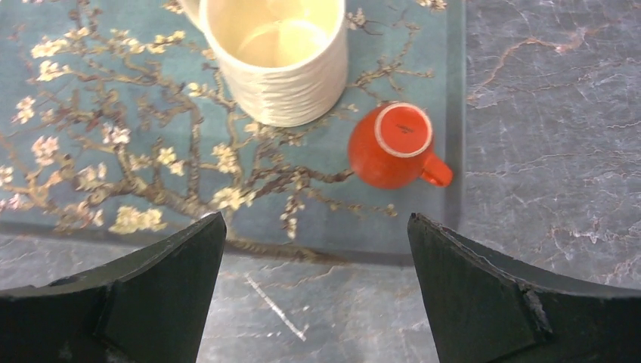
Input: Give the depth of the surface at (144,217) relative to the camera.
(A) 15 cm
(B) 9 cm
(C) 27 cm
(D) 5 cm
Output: (C) 27 cm
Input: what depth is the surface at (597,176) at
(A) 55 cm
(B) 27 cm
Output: (B) 27 cm
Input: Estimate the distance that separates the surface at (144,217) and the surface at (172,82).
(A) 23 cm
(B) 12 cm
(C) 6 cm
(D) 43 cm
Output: (B) 12 cm
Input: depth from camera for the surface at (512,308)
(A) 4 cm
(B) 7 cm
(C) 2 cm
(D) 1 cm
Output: (B) 7 cm
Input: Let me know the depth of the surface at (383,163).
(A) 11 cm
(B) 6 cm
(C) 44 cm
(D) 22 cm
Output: (D) 22 cm
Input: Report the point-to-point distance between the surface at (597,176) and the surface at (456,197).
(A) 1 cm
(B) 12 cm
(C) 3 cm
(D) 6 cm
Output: (B) 12 cm
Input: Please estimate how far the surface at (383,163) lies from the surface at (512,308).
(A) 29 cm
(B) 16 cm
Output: (B) 16 cm
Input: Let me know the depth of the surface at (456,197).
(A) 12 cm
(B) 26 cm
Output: (B) 26 cm
